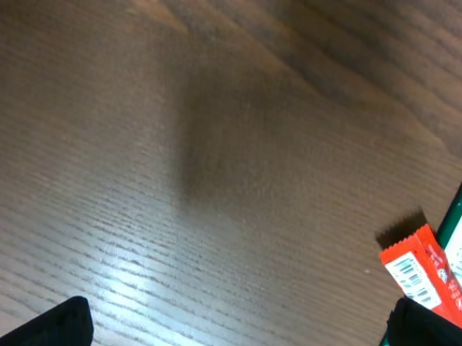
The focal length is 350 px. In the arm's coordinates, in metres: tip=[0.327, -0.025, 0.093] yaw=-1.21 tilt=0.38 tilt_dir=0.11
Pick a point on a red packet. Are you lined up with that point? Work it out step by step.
Red packet: at (413, 259)
Where the gripper would land: (218, 237)
Error right in the picture ~ 0.107 m
Error up in the picture ~ -0.009 m
Picture right, in the arm's axes = (cos(yaw), sin(yaw)) = (cos(-1.21), sin(-1.21)) = (0.353, -0.936)
Picture up, in the arm's axes = (-sin(yaw), cos(yaw)) = (0.936, 0.353)
Move = error right * picture right + error up * picture up = 0.107 * (0.353, -0.936) + (-0.009) * (0.936, 0.353) = (0.029, -0.103) m
Goal = tip + move = (0.327, -0.025) + (0.029, -0.103) = (0.356, -0.128) m
Length of the move = sqrt(0.029**2 + (-0.103)**2) = 0.107 m
Lined up (within 0.02 m)? 0.107 >= 0.02, so no
